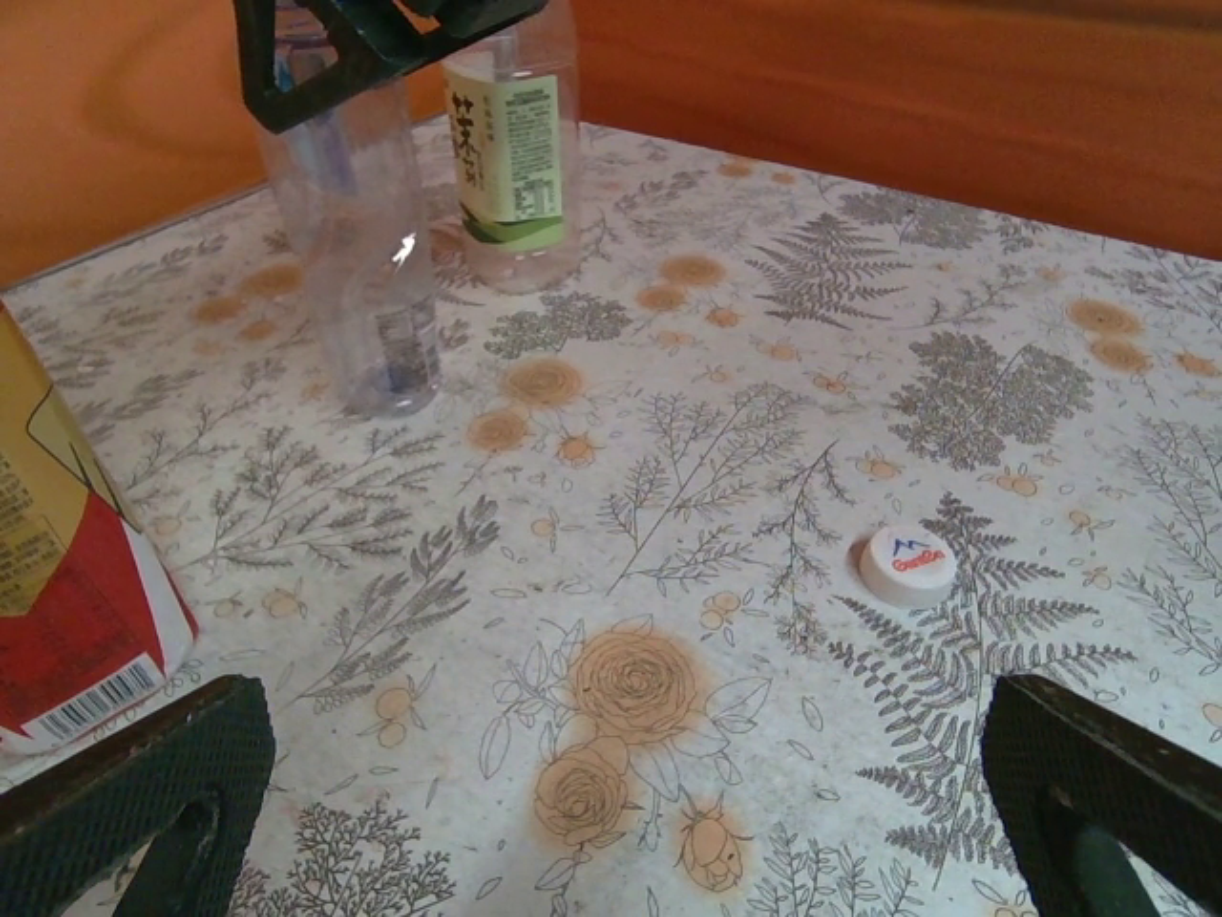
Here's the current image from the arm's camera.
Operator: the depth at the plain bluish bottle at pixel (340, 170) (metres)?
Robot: Depth: 0.275 m.
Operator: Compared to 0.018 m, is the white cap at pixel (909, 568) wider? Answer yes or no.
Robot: Yes.
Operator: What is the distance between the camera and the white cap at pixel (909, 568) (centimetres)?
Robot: That's 26.6 cm.
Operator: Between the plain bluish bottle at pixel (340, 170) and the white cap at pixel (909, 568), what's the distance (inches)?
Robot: Around 10.0 in.
